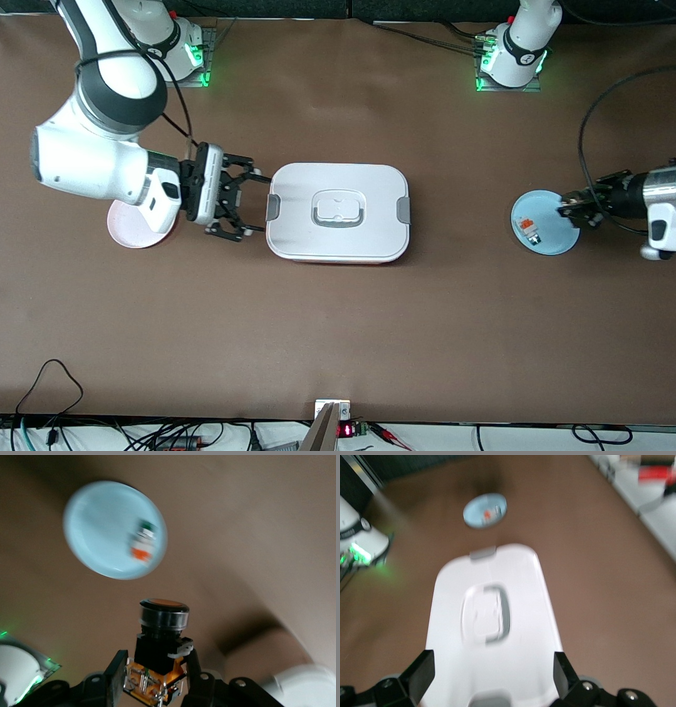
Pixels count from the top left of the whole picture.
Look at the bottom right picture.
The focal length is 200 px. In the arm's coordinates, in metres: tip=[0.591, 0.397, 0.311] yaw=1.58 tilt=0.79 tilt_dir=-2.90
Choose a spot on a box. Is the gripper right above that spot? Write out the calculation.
Box: pixel (492, 612)
Spot straight below the gripper: (528, 690)
Error right in the image ≈ -0.058 m
Error up in the image ≈ 0.133 m
Image right, in the arm's axes = (cos(yaw), sin(yaw)) = (cos(1.58), sin(1.58)) = (-0.009, 1.000)
Image up, in the arm's axes = (-sin(yaw), cos(yaw)) = (-1.000, -0.009)
Move = error right × image right + error up × image up = -0.058 × (-0.009, 1.000) + 0.133 × (-1.000, -0.009) = (-0.132, -0.059) m
Goal = tip + move = (0.591, 0.397) + (-0.132, -0.059) = (0.459, 0.338) m
Distance to move = √((-0.132)² + (-0.059)²) = 0.145 m
Lined up (within 0.02 m)? 0.145 ≥ 0.02, so no
